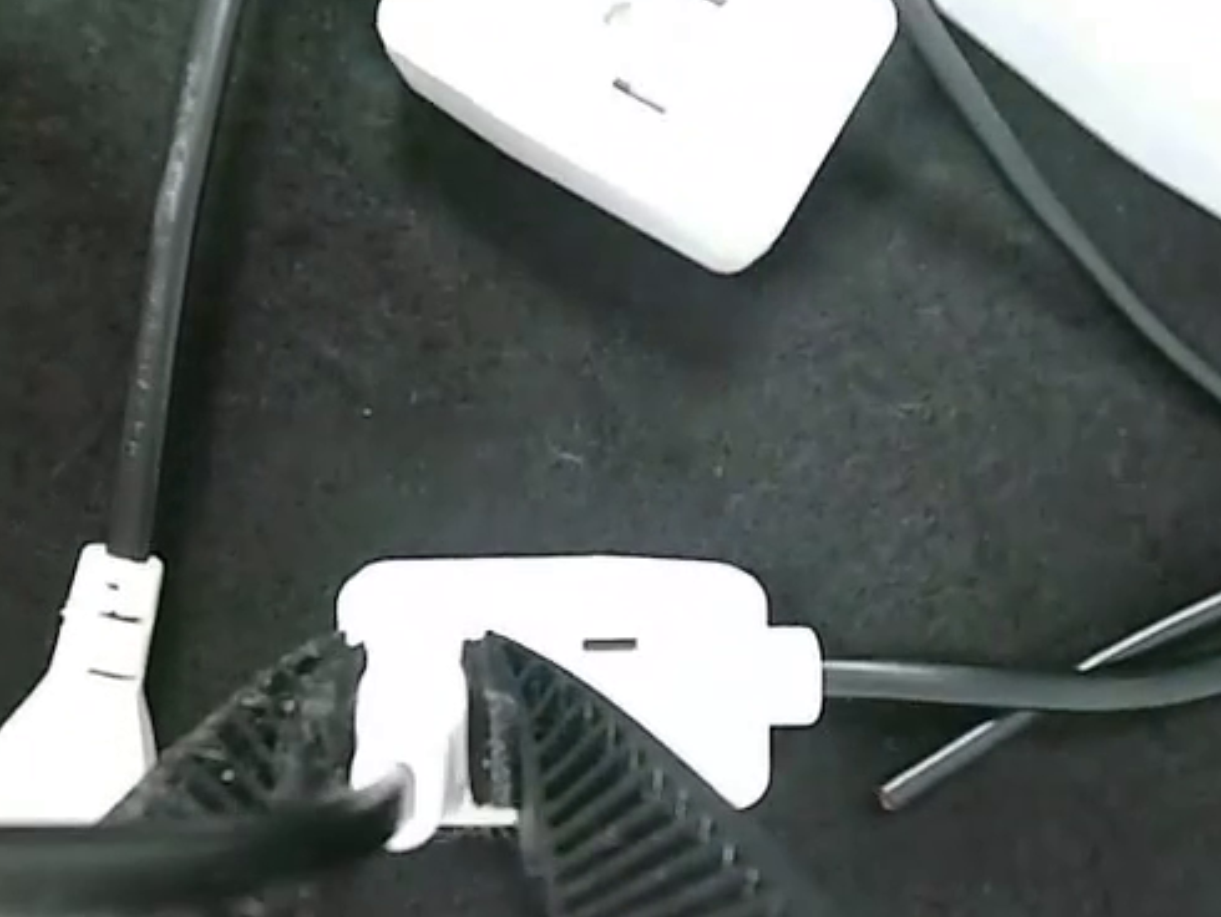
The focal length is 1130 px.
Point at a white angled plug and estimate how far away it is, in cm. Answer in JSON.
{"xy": [681, 80], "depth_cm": 11.5}
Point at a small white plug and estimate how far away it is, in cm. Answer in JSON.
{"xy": [73, 751], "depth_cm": 13.7}
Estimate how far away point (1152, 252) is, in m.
0.138
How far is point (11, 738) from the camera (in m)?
0.135
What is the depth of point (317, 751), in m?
0.111
